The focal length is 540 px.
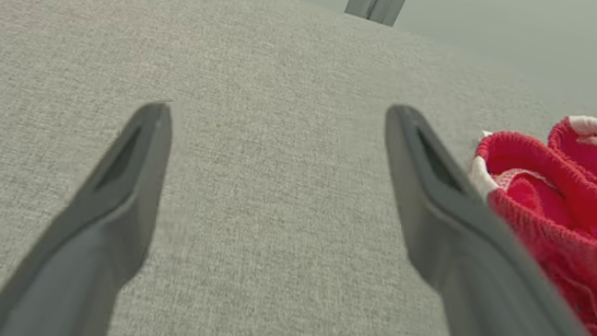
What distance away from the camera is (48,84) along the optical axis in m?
0.255

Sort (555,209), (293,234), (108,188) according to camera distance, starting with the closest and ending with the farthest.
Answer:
(108,188), (293,234), (555,209)

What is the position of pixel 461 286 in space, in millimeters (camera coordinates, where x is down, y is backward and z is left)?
(16, -76, -22)

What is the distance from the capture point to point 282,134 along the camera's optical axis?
28.3 cm

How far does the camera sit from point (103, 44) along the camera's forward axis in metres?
0.292

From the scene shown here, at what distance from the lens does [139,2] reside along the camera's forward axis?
340 mm

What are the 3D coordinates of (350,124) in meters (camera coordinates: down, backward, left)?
(-0.026, -0.307, -0.030)

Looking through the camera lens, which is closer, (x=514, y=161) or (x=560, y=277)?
(x=560, y=277)

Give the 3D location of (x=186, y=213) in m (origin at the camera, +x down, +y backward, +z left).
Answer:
(0.019, -0.227, 0.048)

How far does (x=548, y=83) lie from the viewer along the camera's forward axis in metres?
0.461

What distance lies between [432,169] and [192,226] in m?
0.152

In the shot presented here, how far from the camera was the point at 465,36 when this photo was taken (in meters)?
0.780

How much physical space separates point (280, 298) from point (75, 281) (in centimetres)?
15.3

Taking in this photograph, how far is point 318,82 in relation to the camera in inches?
13.05

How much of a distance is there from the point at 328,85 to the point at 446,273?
25.9 cm

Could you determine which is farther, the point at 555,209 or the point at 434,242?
the point at 555,209

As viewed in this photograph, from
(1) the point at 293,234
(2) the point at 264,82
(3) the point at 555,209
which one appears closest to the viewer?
(1) the point at 293,234

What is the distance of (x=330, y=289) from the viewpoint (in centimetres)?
22.6

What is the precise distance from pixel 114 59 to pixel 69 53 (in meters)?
0.024

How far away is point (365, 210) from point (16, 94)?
17.7 centimetres

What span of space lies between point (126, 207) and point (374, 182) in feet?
0.688

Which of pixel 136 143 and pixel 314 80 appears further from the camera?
pixel 314 80

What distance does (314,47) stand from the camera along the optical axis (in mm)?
366
